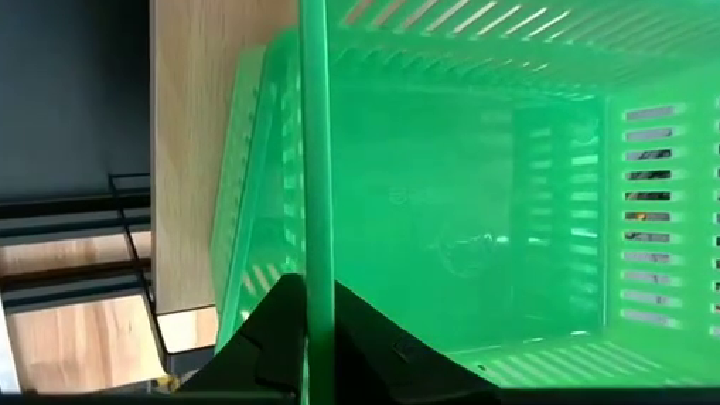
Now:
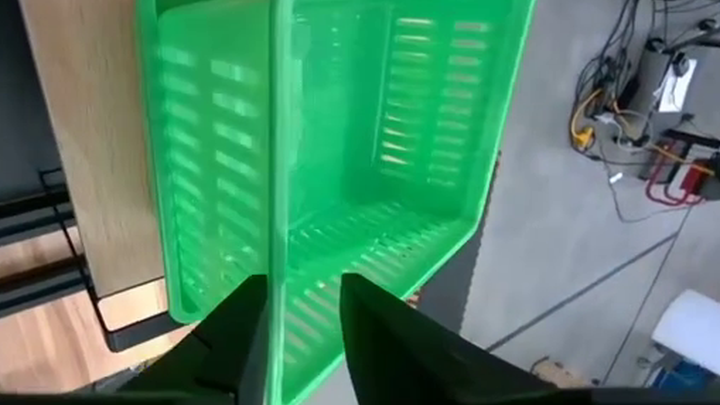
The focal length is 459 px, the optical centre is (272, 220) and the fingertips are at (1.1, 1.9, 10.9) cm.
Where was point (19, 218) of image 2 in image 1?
[84, 216]
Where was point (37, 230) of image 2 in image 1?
[101, 230]
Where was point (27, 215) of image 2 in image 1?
[92, 215]
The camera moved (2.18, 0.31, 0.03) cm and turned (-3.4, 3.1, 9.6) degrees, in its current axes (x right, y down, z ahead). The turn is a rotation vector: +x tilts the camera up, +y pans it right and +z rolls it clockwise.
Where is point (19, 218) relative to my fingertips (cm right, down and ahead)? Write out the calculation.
Same point in image 1: (84, 216)
Lens distortion: small
Corrected for the turn = (84, 216) rotated by (3.4, -3.1, -9.6) degrees = (54, 223)
Disparity in x = 54 - 19 = 35 px
Pixels from centre = 54 - 272 = -218 px
Depth = (focal length × move right - pixels from centre × move ahead) / disparity = (459 × 2.18 - (-218) × 0.03) / 35 = (1000.62 - (-6.54)) / 35 = 1007.16 / 35 = 28.8 cm
Right of the camera ≈ -16.0 cm
Down from the camera ≈ -0.1 cm
Offset = (right, down, depth) - fingertips = (-16.0, -0.1, 28.8) - (1.1, 1.9, 10.9) = (-17.1, -2.0, 17.9) cm
If I closed now, would that point be between the fingertips? no
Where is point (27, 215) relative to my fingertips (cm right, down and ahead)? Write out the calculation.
Same point in image 1: (92, 215)
Lens distortion: small
Corrected for the turn = (92, 215) rotated by (3.4, -3.1, -9.6) degrees = (62, 220)
Disparity in x = 62 - 27 = 35 px
Pixels from centre = 62 - 272 = -210 px
Depth = (focal length × move right - pixels from centre × move ahead) / disparity = (459 × 2.18 - (-210) × 0.03) / 35 = (1000.62 - (-6.3)) / 35 = 1006.92 / 35 = 28.8 cm
Right of the camera ≈ -15.5 cm
Down from the camera ≈ -0.3 cm
Offset = (right, down, depth) - fingertips = (-15.5, -0.3, 28.8) - (1.1, 1.9, 10.9) = (-16.6, -2.2, 17.9) cm
If I closed now, would that point be between the fingertips? no
